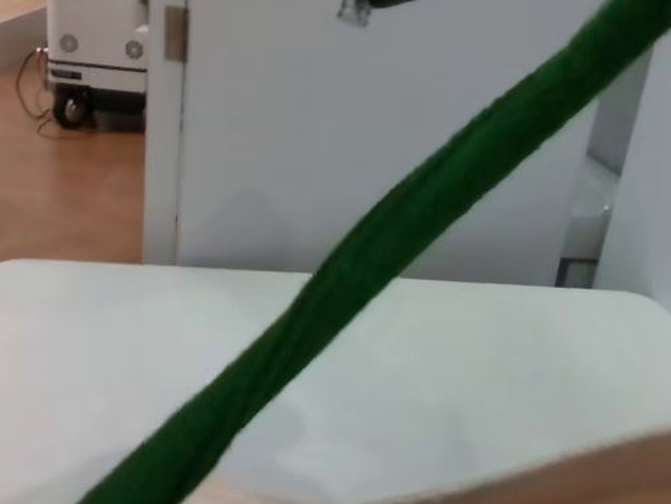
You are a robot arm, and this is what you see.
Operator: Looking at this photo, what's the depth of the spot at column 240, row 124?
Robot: Around 72.0 centimetres.
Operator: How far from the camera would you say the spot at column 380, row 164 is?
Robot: 73.8 centimetres from the camera.
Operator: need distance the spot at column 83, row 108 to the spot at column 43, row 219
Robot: That's roughly 118.3 centimetres.
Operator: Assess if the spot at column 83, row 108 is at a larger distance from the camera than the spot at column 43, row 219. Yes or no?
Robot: yes
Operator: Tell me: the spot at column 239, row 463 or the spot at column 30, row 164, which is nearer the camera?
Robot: The closer one is the spot at column 239, row 463.
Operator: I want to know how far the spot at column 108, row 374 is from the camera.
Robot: Approximately 54.2 centimetres.
